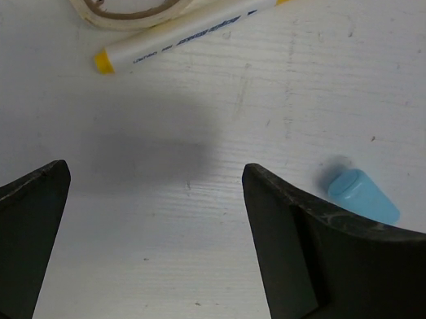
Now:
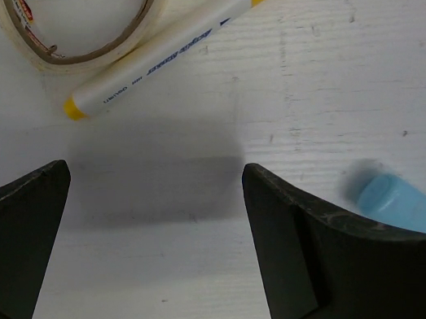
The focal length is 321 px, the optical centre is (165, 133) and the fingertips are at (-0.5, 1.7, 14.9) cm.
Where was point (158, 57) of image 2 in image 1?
[190, 31]
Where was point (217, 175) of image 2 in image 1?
[215, 149]
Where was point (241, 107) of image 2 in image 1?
[248, 91]
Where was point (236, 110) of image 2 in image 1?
[243, 93]
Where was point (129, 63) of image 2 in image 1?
[163, 30]
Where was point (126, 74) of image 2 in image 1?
[160, 40]
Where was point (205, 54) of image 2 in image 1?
[227, 39]
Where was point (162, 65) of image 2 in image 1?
[191, 39]
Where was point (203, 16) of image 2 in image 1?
[235, 3]
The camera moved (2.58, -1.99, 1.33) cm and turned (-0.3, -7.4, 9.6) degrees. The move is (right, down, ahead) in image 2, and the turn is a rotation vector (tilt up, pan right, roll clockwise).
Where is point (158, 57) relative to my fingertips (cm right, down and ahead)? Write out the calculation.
Match in image 1: (190, 31)
Lens distortion: small
Without the rotation = (190, 31) rotated by (0.3, 7.4, -9.6) degrees = (214, 21)
Shift in x = 214 − 158 = 56 px
Pixels from centre = 214 − 165 = 49 px
Depth = (focal length × move right − pixels from centre × move ahead) / shift = (321 × 2.58 − 49 × 1.33) / 56 = (828.18 − 65.17) / 56 = 763.01 / 56 = 13.6 cm
Right of the camera = (x − centre x) × depth / focal length = (158 − 165) × 13.6 / 321 = -0.3 cm
Down from the camera = (y − centre y) × depth / focal length = (57 − 133) × 13.6 / 321 = -3.2 cm
Offset = (right, down, depth) − fingertips = (-0.3, -3.2, 13.6) − (-0.5, 1.7, 14.9) = (0.2, -4.9, -1.3) cm
Between the fingers? no
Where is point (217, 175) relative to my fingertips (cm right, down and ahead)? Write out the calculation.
Match in image 1: (215, 149)
Lens distortion: small
Without the rotation = (215, 149) rotated by (0.3, 7.4, -9.6) degrees = (260, 135)
Shift in x = 260 − 217 = 43 px
Pixels from centre = 260 − 165 = 95 px
Depth = (focal length × move right − pixels from centre × move ahead) / shift = (321 × 2.58 − 95 × 1.33) / 43 = (828.18 − 126.35) / 43 = 701.83 / 43 = 16.3 cm
Right of the camera = (x − centre x) × depth / focal length = (217 − 165) × 16.3 / 321 = 2.6 cm
Down from the camera = (y − centre y) × depth / focal length = (175 − 133) × 16.3 / 321 = 2.1 cm
Offset = (right, down, depth) − fingertips = (2.6, 2.1, 16.3) − (-0.5, 1.7, 14.9) = (3.1, 0.4, 1.4) cm
Between the fingers? maybe
